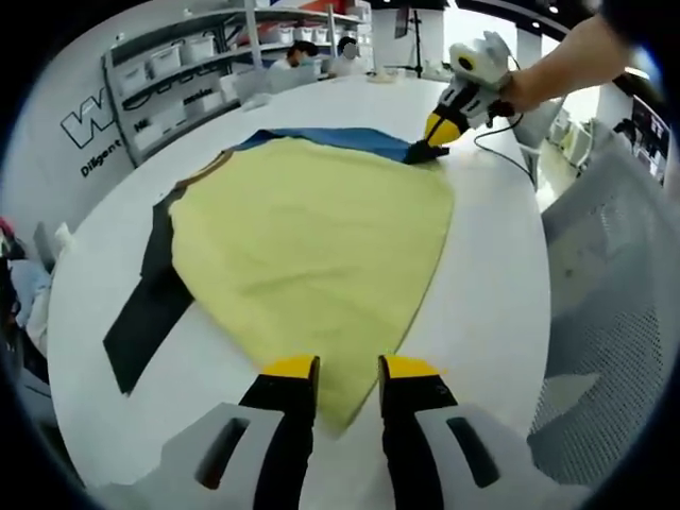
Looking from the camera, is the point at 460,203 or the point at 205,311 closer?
the point at 205,311

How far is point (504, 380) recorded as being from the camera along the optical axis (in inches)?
4.30

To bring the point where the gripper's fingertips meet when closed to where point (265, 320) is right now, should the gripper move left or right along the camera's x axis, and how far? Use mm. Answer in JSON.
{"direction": "left", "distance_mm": 55}

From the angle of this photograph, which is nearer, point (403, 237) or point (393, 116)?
point (403, 237)

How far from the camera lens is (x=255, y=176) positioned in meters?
0.291

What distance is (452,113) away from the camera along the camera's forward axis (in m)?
0.236

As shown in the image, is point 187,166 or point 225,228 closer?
point 225,228

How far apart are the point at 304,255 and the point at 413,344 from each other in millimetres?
113

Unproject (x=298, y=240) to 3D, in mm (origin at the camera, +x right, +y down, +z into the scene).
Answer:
(-42, -13, 201)

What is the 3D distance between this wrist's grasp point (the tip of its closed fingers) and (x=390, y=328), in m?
0.040

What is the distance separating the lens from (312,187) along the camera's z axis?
25.5 cm

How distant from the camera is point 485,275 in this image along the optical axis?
167mm

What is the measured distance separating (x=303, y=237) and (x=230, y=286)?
0.079 meters

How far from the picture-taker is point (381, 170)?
0.272m

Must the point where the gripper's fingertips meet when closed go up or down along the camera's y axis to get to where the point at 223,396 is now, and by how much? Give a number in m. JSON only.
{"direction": "down", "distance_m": 0.048}

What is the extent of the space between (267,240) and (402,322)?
0.456 feet

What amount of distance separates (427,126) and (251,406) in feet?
1.110

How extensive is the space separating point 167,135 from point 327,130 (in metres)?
1.894

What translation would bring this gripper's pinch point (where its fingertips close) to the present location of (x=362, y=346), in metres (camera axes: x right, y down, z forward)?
(0.015, 0.010, 0.015)

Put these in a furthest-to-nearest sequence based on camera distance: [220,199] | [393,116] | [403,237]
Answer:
[393,116], [220,199], [403,237]

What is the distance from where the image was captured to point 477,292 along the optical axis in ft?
0.516

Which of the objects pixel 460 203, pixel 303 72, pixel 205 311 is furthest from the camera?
pixel 303 72

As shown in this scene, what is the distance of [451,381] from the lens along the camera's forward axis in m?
0.117

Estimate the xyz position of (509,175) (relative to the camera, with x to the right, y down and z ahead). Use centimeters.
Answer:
(26.6, -12.7, 27.5)

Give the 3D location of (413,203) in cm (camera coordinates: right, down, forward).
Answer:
(7.4, -5.5, 22.9)

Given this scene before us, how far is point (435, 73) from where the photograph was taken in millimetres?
2215
